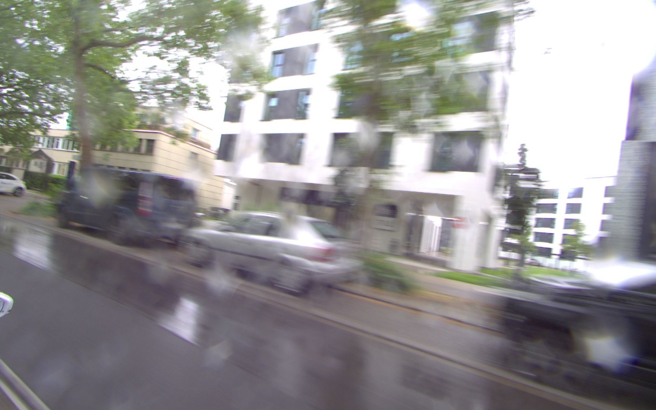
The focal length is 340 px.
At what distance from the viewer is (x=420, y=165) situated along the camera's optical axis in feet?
60.7

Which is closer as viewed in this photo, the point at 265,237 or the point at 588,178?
the point at 265,237

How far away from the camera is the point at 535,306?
3947 mm

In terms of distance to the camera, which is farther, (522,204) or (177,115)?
(177,115)

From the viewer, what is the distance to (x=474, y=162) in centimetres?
1707

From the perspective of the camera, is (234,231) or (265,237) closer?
(265,237)

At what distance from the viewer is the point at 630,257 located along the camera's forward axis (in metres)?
13.6

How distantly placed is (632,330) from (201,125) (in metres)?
40.3

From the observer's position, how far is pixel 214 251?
24.1 ft

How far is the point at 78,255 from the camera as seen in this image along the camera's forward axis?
23.4 feet

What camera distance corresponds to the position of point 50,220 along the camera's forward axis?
1181cm

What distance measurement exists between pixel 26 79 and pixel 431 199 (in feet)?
86.3

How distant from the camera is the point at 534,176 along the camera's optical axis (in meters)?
13.3

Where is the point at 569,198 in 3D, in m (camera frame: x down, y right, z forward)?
(-3.05, 48.82, 68.50)

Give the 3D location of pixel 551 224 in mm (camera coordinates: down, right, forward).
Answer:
(2052, 47006, 71444)

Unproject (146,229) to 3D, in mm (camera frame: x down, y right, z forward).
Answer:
(387, -4701, 8673)

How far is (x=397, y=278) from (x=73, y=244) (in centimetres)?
806

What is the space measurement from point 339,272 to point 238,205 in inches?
963

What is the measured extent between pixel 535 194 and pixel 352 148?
8381 millimetres

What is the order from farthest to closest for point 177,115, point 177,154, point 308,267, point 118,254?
1. point 177,154
2. point 177,115
3. point 118,254
4. point 308,267

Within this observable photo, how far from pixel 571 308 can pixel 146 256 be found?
831cm

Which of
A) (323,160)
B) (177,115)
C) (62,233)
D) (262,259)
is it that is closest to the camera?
(262,259)

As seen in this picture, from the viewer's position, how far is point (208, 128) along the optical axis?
3911 cm
